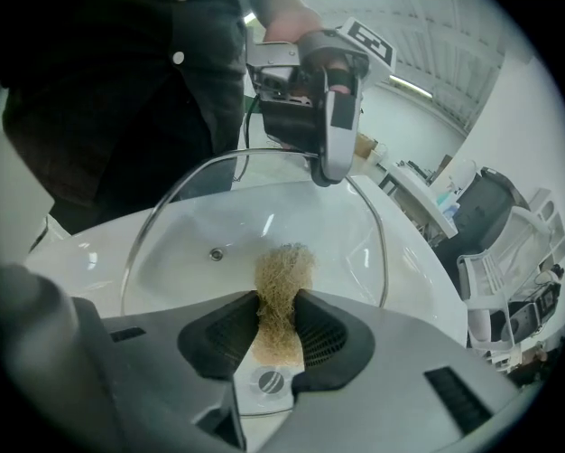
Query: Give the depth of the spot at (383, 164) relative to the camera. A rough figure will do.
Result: Looking through the camera, the spot at (383, 164) is about 3.90 meters away.
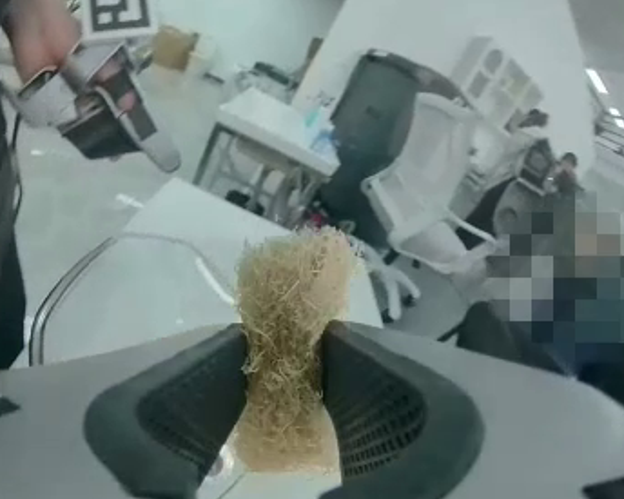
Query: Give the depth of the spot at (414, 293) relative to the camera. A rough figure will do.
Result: Looking through the camera, the spot at (414, 293) is about 1.44 meters away.
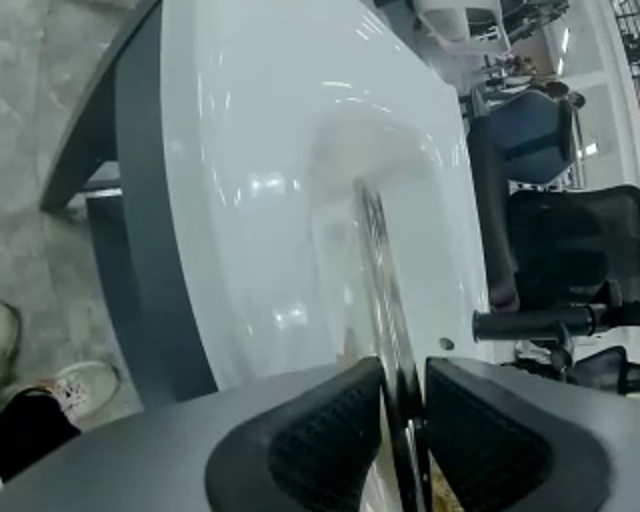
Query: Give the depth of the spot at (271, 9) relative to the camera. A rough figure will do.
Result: Looking through the camera, the spot at (271, 9) is about 0.13 meters away.
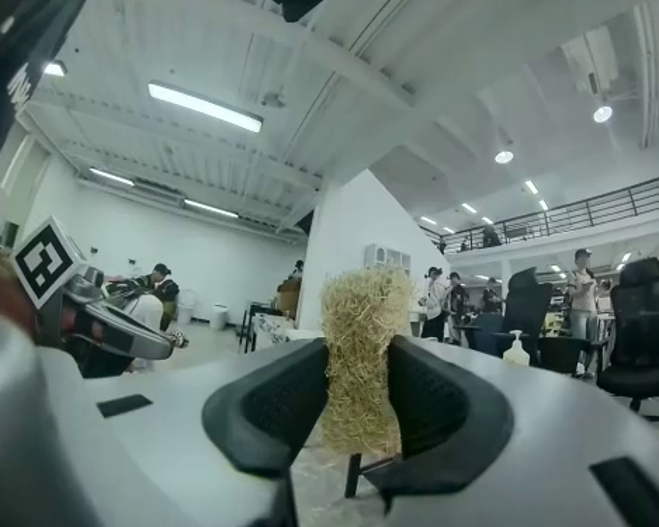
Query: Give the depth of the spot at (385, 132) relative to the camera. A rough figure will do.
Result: Looking through the camera, the spot at (385, 132) is about 1.68 meters away.
